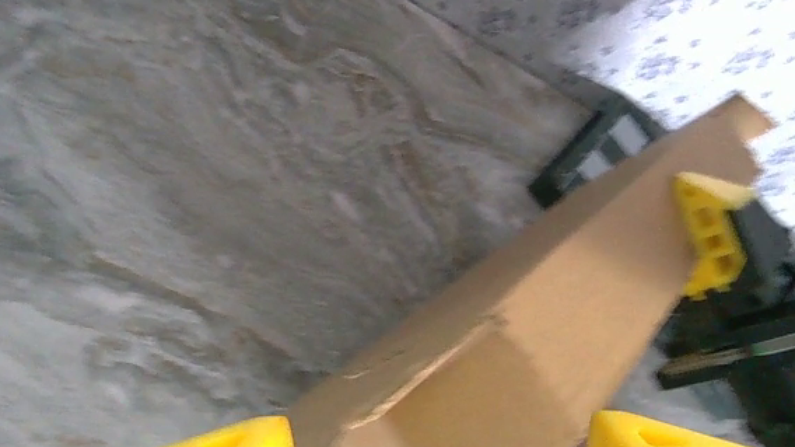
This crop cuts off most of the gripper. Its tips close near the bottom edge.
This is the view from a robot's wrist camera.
[INFO] Vertical gripper aim correction toward the cardboard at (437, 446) (wrist cam): down
[INFO] the cardboard ahead of fingertips along the tool axis: 6.3 centimeters
